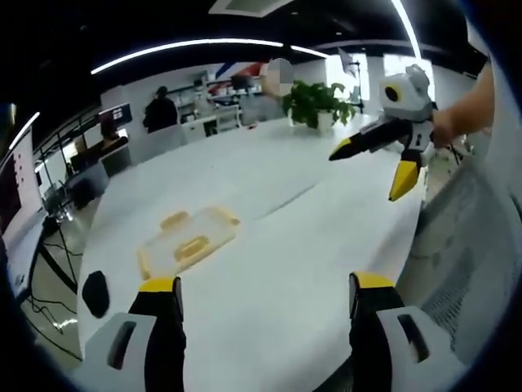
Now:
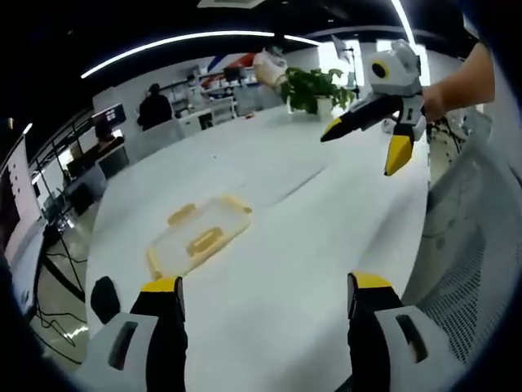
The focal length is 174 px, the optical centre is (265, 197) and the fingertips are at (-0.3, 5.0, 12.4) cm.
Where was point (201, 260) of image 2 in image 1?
[187, 264]
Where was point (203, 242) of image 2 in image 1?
[190, 248]
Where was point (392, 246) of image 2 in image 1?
[380, 264]
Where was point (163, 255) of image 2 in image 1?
[152, 257]
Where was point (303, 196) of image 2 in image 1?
[293, 211]
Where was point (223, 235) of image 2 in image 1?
[209, 243]
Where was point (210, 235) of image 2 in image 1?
[197, 243]
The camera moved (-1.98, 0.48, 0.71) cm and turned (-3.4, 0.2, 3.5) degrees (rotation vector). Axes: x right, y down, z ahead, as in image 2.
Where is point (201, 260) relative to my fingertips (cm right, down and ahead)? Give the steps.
Match in image 1: (187, 264)
Lens distortion: too large to triangulate
Estimated depth: about 22.7 cm
Right of the camera: about -9.3 cm
Down from the camera: about 9.1 cm
From the fingertips = (right, down, depth) - fingertips = (-9.3, 9.1, 22.7) - (-0.3, 5.0, 12.4) = (-9.0, 4.1, 10.3) cm
Would closing now pinch that exact spot? no
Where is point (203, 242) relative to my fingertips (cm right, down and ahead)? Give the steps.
Match in image 1: (190, 248)
Lens distortion: too large to triangulate
Estimated depth: about 22.9 cm
Right of the camera: about -8.7 cm
Down from the camera: about 6.4 cm
From the fingertips = (right, down, depth) - fingertips = (-8.7, 6.4, 22.9) - (-0.3, 5.0, 12.4) = (-8.4, 1.4, 10.5) cm
Would closing now pinch that exact spot? no
